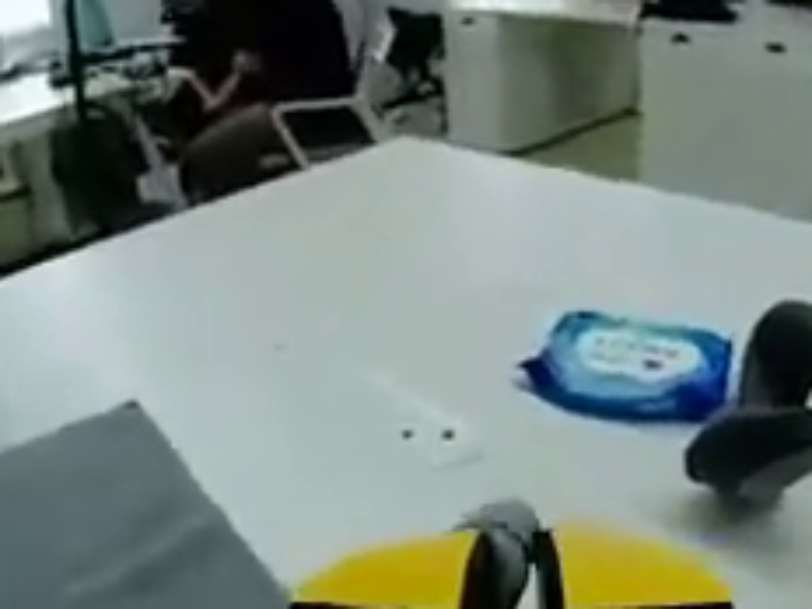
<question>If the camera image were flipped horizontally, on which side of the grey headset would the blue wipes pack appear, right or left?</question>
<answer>right</answer>
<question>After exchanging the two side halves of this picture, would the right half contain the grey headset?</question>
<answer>no</answer>
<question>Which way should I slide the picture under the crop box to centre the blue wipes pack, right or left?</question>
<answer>left</answer>
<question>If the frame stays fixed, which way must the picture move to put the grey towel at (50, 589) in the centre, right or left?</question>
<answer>right</answer>
